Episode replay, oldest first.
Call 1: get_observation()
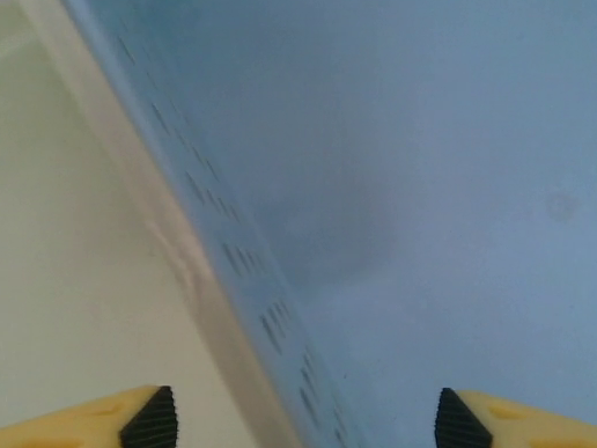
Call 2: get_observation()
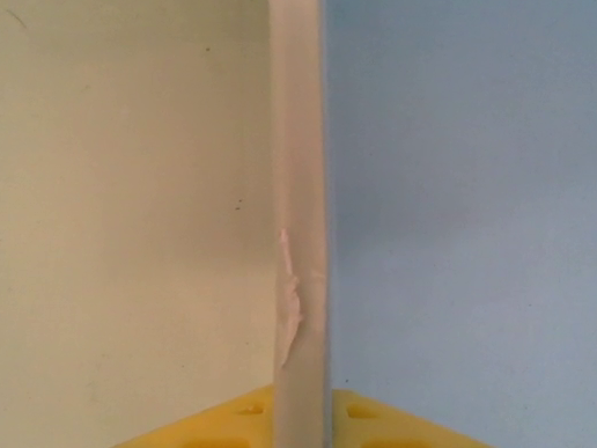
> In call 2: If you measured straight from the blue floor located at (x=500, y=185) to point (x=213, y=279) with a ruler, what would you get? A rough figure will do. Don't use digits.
Nine centimetres.
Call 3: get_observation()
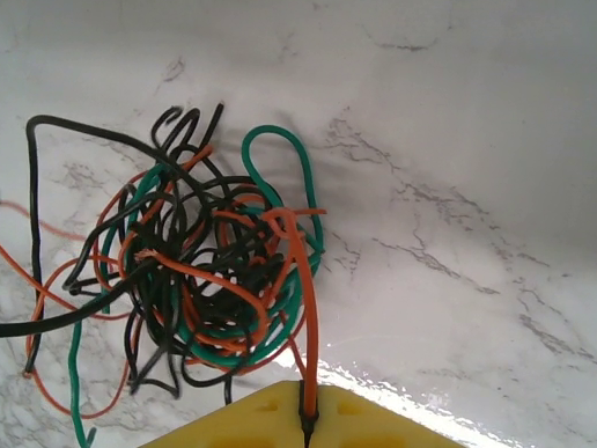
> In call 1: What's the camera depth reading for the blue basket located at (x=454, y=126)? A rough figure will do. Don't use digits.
Sixteen centimetres.
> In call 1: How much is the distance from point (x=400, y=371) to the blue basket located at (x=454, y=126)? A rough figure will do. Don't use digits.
Nine centimetres.
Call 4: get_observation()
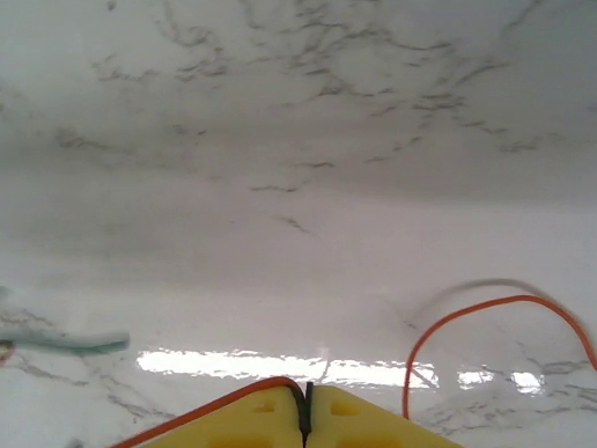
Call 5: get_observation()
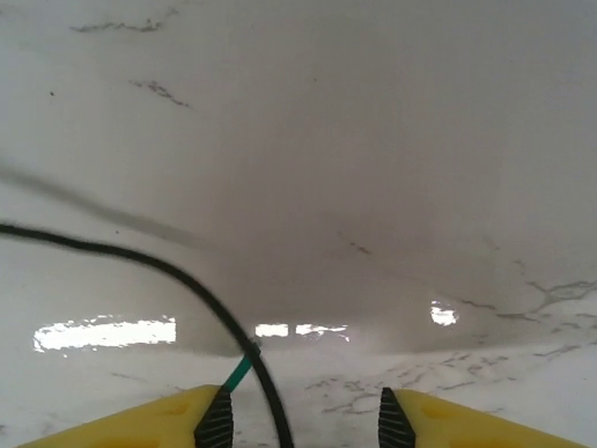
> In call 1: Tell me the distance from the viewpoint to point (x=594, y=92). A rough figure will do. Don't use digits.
Sixteen centimetres.
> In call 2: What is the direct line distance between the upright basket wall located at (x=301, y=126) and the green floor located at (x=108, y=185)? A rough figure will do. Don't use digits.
Ten centimetres.
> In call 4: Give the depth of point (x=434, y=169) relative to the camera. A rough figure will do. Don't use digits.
Fourteen centimetres.
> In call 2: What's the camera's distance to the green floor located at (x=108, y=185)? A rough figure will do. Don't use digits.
Fourteen centimetres.
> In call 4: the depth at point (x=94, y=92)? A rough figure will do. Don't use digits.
Sixteen centimetres.
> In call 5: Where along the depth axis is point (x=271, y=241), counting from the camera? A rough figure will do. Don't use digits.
Ten centimetres.
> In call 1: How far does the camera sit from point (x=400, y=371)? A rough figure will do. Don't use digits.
Fifteen centimetres.
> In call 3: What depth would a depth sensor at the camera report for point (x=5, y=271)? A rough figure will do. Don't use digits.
Twenty-seven centimetres.
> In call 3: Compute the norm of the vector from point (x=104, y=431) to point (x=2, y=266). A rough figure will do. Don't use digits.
Twelve centimetres.
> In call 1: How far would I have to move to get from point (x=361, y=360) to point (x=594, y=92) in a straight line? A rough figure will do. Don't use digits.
Thirteen centimetres.
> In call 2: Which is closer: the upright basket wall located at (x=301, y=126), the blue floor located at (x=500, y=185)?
The upright basket wall.
